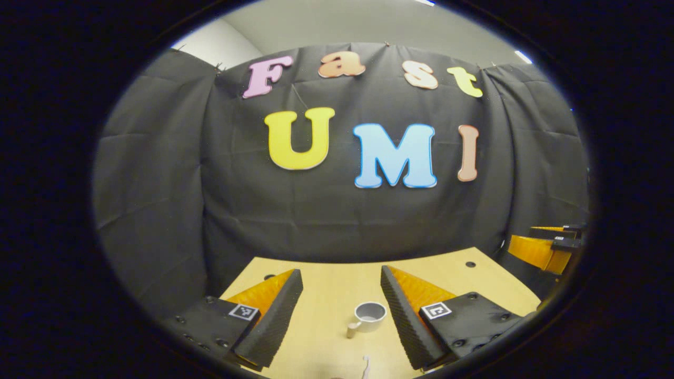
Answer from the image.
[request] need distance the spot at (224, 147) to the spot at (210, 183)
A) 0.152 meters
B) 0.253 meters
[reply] B)
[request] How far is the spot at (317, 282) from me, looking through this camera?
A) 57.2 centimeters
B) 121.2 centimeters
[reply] A)
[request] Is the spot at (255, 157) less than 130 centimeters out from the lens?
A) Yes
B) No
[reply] A)
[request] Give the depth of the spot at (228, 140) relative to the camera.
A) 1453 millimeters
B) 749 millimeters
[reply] B)
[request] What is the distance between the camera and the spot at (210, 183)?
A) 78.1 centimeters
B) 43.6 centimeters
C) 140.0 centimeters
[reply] A)
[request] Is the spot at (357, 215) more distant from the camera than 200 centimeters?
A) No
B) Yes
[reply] A)
